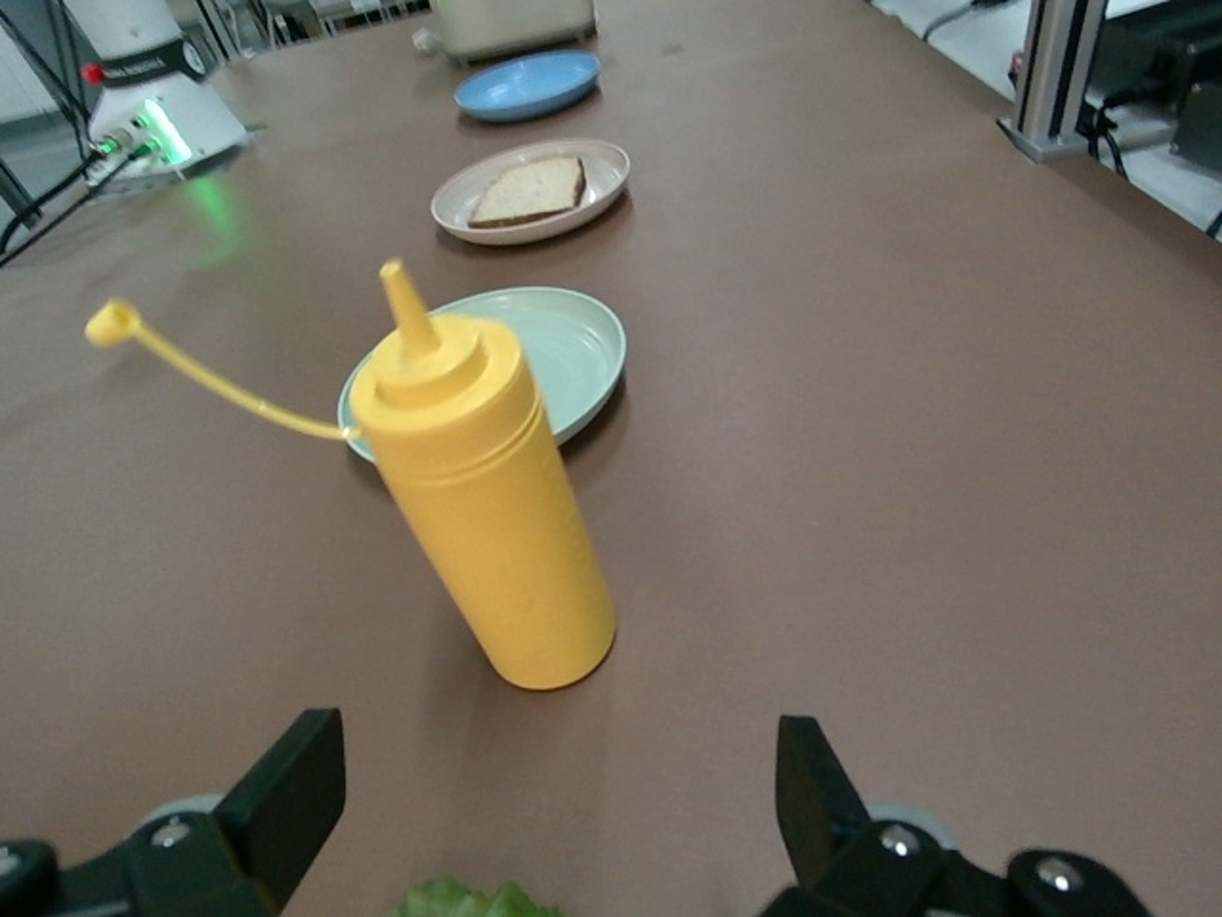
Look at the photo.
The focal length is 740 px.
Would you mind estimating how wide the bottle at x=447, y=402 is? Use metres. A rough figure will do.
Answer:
0.06 m
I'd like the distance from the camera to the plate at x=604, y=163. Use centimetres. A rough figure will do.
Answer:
75 cm
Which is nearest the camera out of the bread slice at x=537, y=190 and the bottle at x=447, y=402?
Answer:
The bottle
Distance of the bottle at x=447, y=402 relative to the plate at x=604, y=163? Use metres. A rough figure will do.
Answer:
0.59 m
